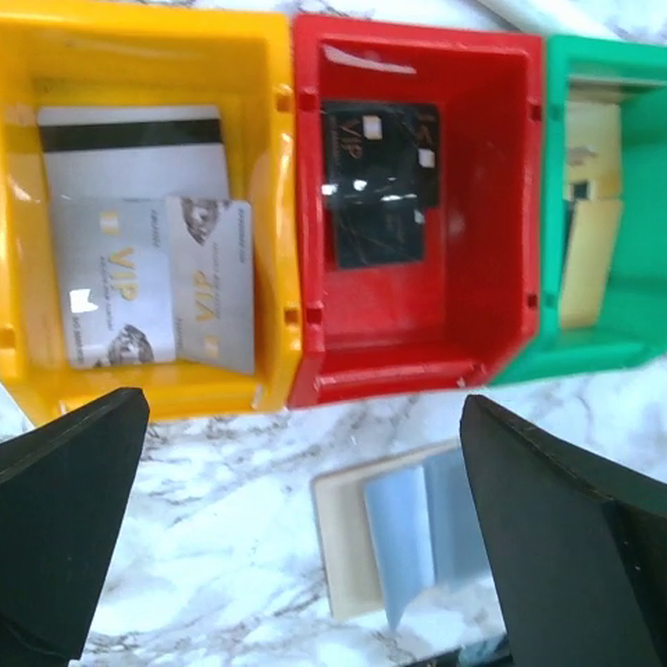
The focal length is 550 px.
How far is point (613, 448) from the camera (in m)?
0.401
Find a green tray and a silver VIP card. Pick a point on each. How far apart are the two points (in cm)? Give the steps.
Green tray: pixel (664, 284), depth ≈ 32.4 cm
Silver VIP card: pixel (210, 229), depth ≈ 26.3 cm
Difference across the image ≈ 26.1 cm
Depth difference = 32.4 - 26.3 = 6.1 cm
Distance = sqrt(difference across the image^2 + depth difference^2) = sqrt(26.1^2 + 6.1^2) = 26.8 cm
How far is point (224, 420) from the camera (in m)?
0.316
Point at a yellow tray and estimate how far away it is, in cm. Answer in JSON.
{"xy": [34, 54], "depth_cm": 21.6}
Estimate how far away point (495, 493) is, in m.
0.119
